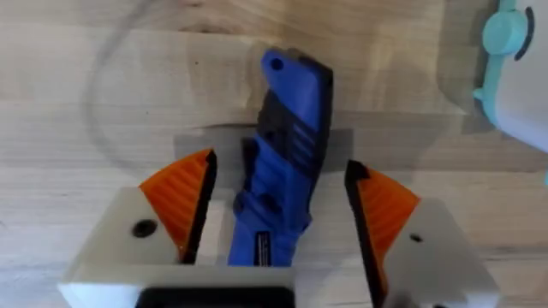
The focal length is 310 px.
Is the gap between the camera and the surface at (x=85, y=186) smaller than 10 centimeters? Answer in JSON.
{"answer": false}
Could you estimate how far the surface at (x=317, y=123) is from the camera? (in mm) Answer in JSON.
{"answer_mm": 183}
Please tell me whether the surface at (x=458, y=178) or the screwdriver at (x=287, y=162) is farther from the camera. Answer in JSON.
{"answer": "surface at (x=458, y=178)"}
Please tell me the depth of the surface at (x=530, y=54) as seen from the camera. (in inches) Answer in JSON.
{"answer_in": 6.6}
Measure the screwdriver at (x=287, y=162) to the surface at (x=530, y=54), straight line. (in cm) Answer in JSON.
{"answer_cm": 14.4}
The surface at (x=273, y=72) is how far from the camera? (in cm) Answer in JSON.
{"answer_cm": 17.3}
